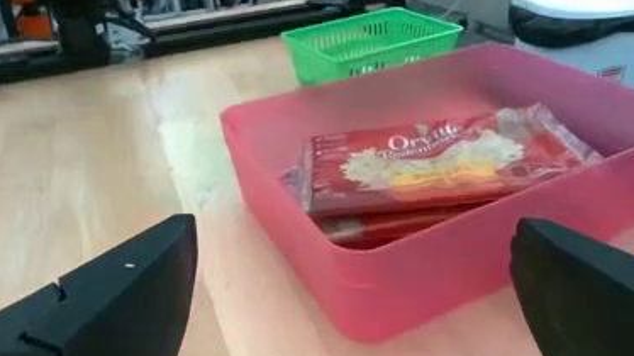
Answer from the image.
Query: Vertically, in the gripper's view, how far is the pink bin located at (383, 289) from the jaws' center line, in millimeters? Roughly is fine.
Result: 97 mm down
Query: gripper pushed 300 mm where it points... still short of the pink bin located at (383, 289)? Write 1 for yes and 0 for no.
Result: 0
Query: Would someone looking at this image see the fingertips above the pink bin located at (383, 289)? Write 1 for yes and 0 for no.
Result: 1
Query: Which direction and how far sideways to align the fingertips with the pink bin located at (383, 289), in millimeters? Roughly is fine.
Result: 29 mm to the right
